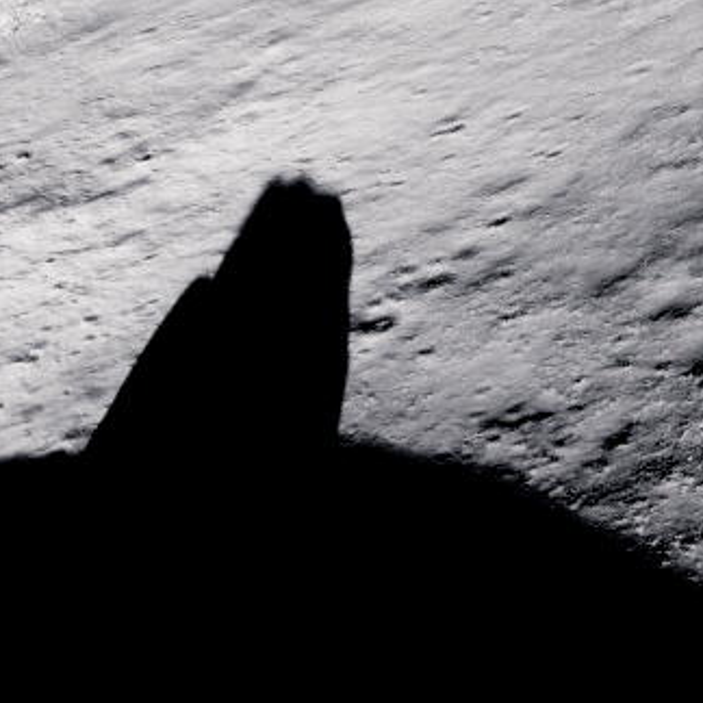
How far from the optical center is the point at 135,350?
1473 cm

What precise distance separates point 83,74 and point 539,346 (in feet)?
89.7

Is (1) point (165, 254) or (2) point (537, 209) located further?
(1) point (165, 254)

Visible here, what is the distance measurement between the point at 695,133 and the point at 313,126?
10714 millimetres

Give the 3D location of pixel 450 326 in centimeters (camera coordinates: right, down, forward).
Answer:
(156, -45, 1092)

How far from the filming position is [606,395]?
330 inches

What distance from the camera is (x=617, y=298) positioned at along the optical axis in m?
9.43

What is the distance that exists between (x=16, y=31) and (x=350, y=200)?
3548cm

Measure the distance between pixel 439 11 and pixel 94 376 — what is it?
48.2 feet

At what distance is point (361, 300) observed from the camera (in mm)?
12650

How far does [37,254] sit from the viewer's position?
19653mm

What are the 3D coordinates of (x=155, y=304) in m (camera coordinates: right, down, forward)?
(-4.48, -1.15, 15.91)

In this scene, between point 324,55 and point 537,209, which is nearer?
point 537,209

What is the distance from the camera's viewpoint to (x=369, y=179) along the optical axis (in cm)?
1571

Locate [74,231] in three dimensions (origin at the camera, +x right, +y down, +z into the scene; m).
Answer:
(-8.02, -3.58, 19.95)

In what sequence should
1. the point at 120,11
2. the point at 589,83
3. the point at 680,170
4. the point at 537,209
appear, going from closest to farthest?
the point at 680,170, the point at 537,209, the point at 589,83, the point at 120,11

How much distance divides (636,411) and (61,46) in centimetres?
3674

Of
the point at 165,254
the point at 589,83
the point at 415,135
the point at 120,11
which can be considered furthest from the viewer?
the point at 120,11

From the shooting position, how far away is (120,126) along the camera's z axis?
24.0m

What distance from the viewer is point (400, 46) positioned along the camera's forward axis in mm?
19819

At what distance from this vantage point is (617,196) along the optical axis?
1101cm

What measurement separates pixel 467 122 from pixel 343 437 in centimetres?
855

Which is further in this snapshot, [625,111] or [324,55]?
[324,55]
